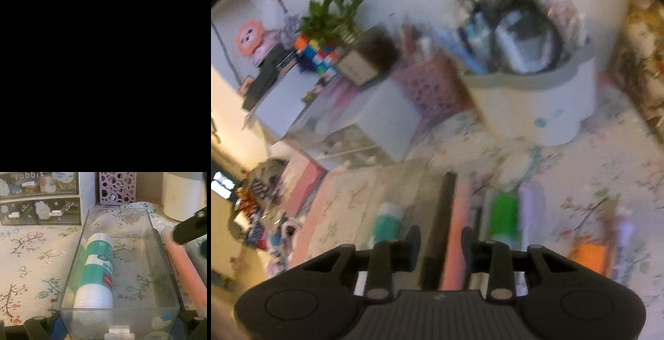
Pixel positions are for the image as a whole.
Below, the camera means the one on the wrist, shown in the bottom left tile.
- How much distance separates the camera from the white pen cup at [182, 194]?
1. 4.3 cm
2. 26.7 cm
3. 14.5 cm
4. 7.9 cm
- 2
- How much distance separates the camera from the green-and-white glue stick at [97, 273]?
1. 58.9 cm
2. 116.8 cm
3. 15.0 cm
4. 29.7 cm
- 3
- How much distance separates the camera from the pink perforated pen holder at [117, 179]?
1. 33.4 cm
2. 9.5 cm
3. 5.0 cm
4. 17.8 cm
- 1
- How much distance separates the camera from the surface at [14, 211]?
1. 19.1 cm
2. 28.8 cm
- 2
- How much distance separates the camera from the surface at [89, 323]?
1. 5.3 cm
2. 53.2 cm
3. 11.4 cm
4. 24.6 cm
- 3
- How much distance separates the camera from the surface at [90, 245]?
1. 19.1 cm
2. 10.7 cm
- 1
